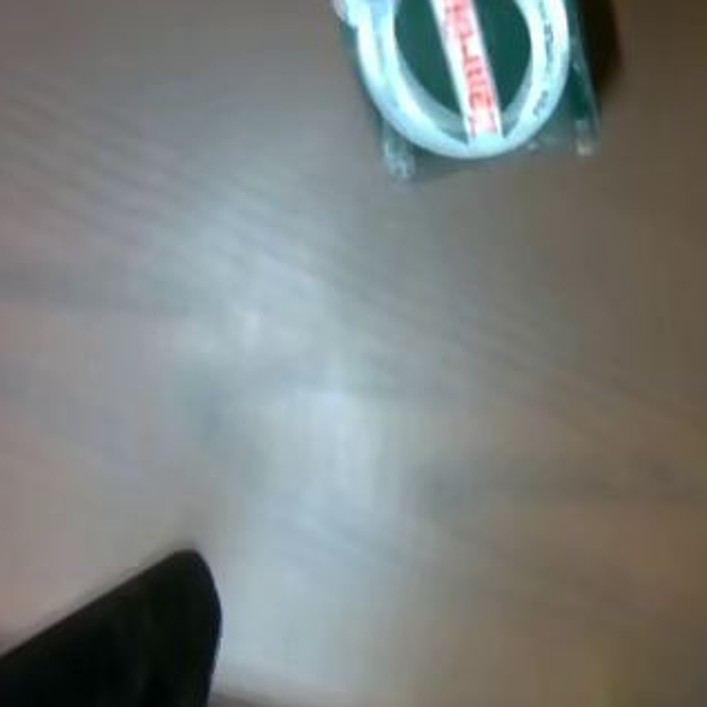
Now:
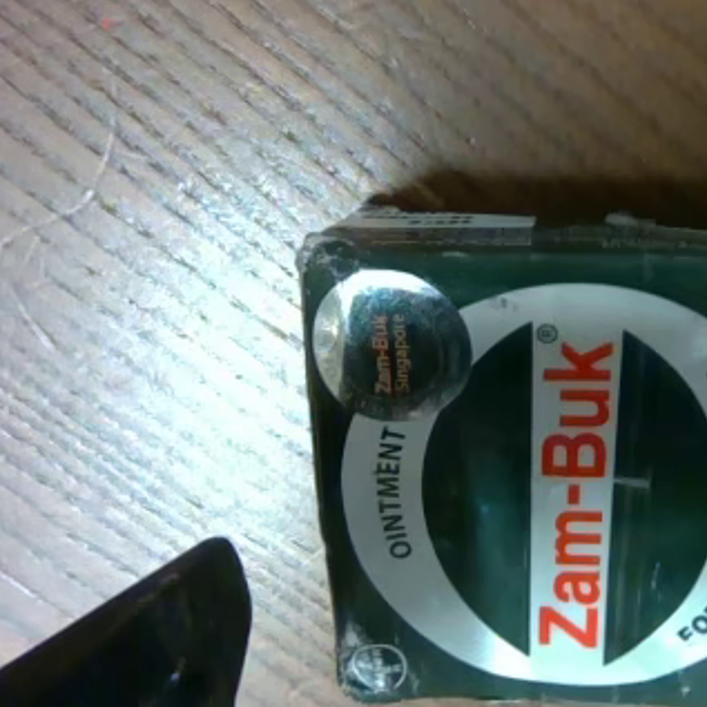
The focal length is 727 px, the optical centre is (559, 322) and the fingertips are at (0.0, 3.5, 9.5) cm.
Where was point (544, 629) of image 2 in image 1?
[471, 126]
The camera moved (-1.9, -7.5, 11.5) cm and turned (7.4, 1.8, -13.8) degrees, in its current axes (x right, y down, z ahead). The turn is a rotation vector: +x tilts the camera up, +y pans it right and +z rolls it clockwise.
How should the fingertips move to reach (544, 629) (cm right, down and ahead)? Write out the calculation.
In image 1: (471, 126)
Lens distortion: small
Corrected for the turn = (471, 126) rotated by (-7.4, -1.8, 13.8) degrees = (488, 205)
Shift in y = 205 - 629 = -424 px
Pixels from centre = 205 - 322 = -117 px
Depth = (focal length · move down - pixels from centre · move ahead) / shift = (727 · (-7.5) - (-117) · 11.5) / (-424) = (-5452.5 - (-1345.5)) / (-424) = -4107 / (-424) = 9.7 cm
Right of the camera = (x - centre x) · depth / focal length = (544 - 559) · 9.7 / 727 = -0.2 cm
Down from the camera = (y - centre y) · depth / focal length = (629 - 322) · 9.7 / 727 = 4.1 cm
From the fingertips = (right, down, depth) - fingertips = (-0.2, 4.1, 9.7) - (0.0, 3.5, 9.5) = (-0.2, 0.6, 0.2) cm
Would the fingertips close on that exact spot? yes
